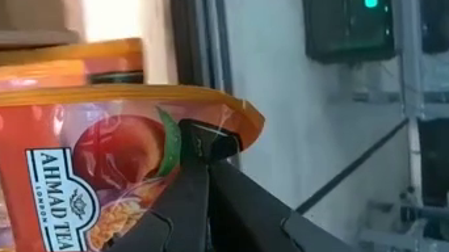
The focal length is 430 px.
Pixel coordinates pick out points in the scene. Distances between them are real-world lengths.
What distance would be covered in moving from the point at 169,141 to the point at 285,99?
88.62 inches

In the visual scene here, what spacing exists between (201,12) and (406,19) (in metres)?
2.380

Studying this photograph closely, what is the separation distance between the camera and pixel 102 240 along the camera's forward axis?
119 mm

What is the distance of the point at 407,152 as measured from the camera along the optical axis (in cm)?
459.0

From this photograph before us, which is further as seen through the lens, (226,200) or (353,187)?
(353,187)

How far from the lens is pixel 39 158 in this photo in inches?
4.40

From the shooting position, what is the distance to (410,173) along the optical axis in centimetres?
463.6

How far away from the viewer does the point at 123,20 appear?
22.8 cm

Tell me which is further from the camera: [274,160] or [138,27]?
[274,160]

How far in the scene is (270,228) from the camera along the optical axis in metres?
0.072

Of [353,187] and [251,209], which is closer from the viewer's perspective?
[251,209]

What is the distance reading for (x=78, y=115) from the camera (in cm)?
11.0

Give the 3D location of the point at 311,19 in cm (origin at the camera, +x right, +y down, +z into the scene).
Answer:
(49.2, -61.6, 250.4)

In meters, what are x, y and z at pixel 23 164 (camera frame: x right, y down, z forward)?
(-0.055, 0.011, 0.112)

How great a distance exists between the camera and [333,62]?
8.523ft

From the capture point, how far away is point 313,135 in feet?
8.694

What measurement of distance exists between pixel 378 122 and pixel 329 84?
120.6 cm

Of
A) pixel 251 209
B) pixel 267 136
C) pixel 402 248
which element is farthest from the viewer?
pixel 402 248

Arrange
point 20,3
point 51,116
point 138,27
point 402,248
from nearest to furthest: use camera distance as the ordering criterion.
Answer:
point 51,116, point 20,3, point 138,27, point 402,248

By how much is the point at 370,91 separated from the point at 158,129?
3101 millimetres

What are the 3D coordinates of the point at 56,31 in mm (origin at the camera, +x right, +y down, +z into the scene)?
(-57, -32, 138)

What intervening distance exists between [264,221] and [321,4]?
255.4cm

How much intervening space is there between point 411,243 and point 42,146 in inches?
126.84
